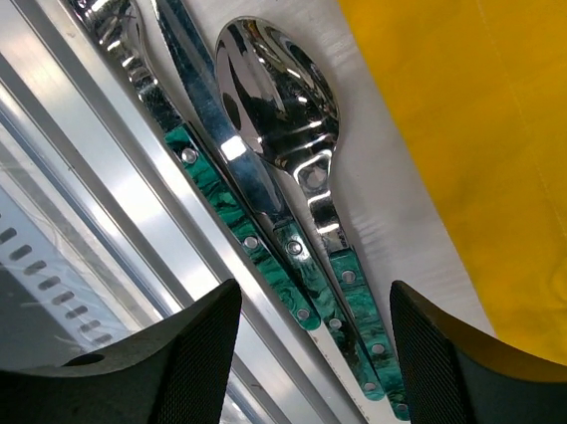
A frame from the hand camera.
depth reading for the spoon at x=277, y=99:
13.7 centimeters
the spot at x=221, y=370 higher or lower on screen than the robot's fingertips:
Lower
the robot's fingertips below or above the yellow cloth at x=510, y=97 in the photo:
Below
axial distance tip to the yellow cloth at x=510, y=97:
4.8 centimeters
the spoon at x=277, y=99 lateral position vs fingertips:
Left 1.2 centimeters
